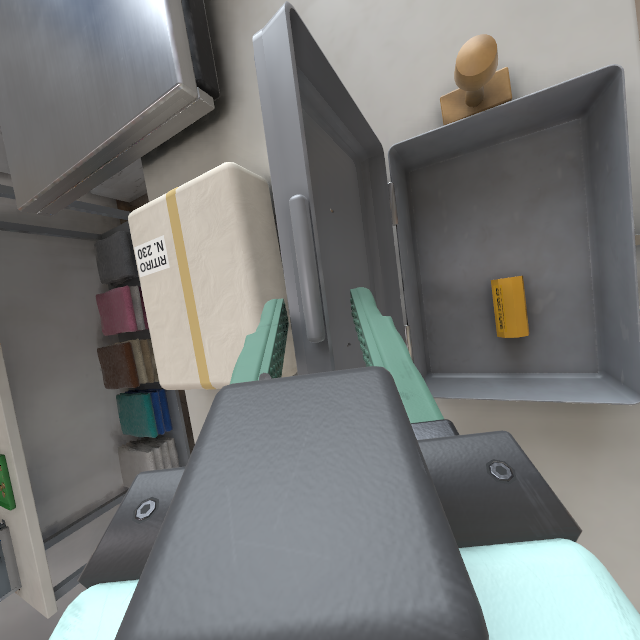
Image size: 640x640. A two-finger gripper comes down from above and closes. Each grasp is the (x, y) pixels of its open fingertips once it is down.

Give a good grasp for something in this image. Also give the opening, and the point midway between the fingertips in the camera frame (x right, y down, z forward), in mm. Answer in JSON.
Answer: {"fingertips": [[480, 309], [536, 303]], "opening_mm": 47, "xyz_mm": [186, -13, 285]}

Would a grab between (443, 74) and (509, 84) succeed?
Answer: Yes

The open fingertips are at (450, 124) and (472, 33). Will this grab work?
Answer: Yes

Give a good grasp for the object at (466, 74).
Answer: [[441, 89], [511, 67]]

